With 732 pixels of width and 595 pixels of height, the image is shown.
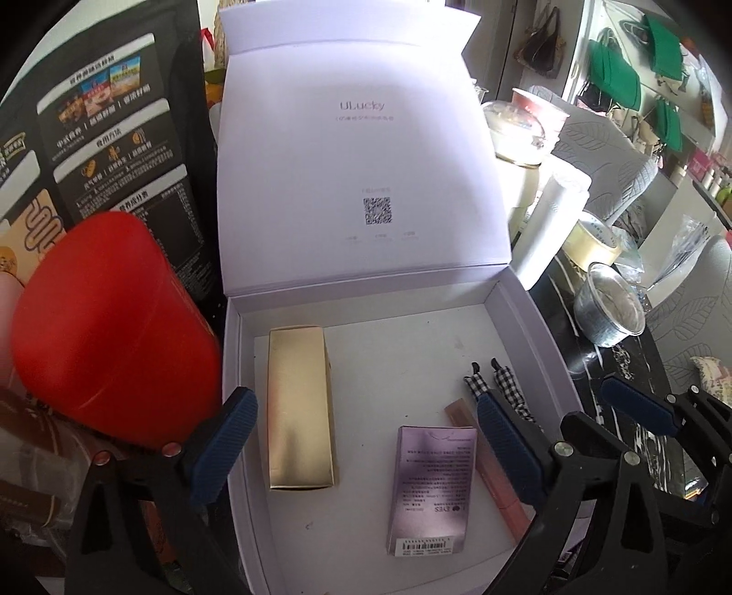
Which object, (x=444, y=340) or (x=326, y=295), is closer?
(x=326, y=295)

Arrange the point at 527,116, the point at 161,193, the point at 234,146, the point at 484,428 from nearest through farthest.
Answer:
the point at 484,428 < the point at 161,193 < the point at 234,146 < the point at 527,116

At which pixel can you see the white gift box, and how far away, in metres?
(525, 301), 0.196 metres

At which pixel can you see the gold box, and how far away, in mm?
(300, 407), 148 mm

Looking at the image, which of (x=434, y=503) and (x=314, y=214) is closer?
(x=434, y=503)

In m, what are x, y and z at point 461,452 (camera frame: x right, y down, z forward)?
(0.063, 0.091, 0.156)

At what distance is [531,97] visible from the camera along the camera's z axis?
0.236 metres

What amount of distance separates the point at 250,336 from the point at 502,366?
8.29 inches

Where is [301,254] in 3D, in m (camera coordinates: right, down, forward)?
(-0.042, -0.037, 0.180)

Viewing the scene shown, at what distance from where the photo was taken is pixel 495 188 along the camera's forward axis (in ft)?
0.649

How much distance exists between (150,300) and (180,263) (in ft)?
0.326

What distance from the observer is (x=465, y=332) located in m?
0.235

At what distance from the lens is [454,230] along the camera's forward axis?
19.6cm

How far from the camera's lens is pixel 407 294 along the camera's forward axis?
8.47 inches

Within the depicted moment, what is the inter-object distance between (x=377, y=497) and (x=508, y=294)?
18.8 centimetres

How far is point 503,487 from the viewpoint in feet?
0.496

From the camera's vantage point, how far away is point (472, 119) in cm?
18.9

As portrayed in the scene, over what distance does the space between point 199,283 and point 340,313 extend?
0.117 metres

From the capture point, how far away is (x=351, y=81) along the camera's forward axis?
6.69 inches
